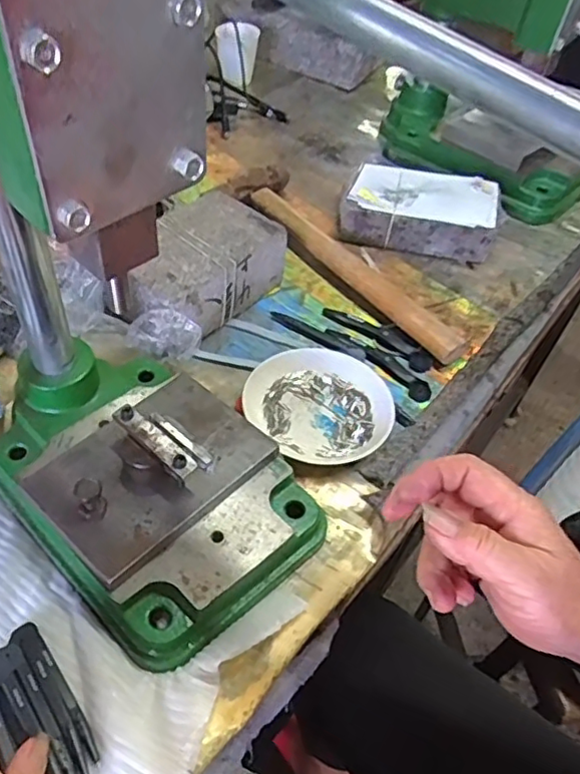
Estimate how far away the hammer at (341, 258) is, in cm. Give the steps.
Edge pixels: (245, 173), (456, 360)
True size across the line of sight ≈ 28.3 cm
Apparent size = √((456 − 245)² + (360 − 173)²) = 282 px
Focal length ≈ 620 px
Distance from the camera = focal length × true size / apparent size = 620 × 28.3 / 282 = 62.2 cm
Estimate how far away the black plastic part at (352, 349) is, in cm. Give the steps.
Edge pixels: (273, 311), (429, 400)
True size across the line of sight ≈ 16.2 cm
Apparent size = √((429 − 273)² + (400 − 311)²) = 180 px
Distance from the camera = focal length × true size / apparent size = 620 × 16.2 / 180 = 55.8 cm
